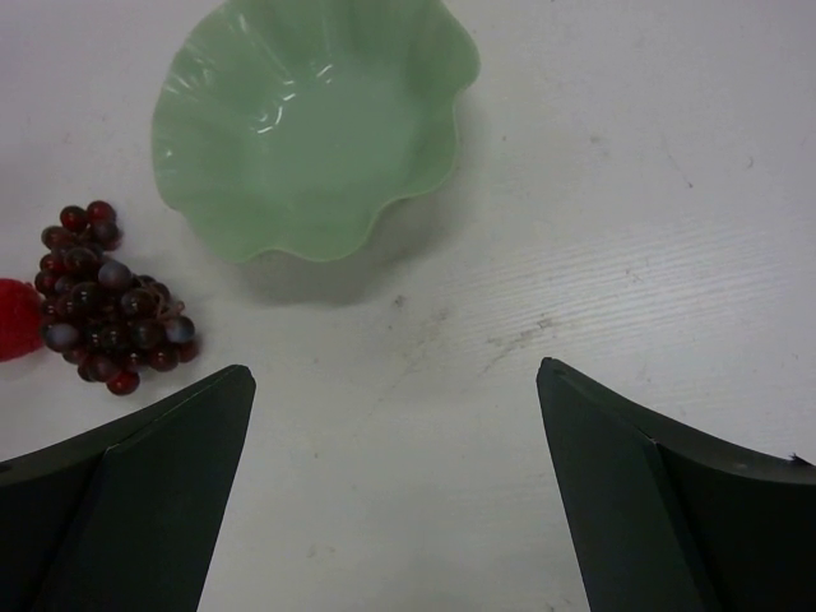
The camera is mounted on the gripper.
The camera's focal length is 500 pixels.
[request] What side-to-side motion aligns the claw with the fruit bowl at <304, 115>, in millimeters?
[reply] Left 76 millimeters.
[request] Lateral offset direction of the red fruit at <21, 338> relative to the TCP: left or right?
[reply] Left.
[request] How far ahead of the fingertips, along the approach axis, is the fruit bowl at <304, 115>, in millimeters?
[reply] 289 millimeters.
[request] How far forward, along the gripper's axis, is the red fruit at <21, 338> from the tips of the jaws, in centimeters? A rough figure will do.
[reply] 15 centimeters.
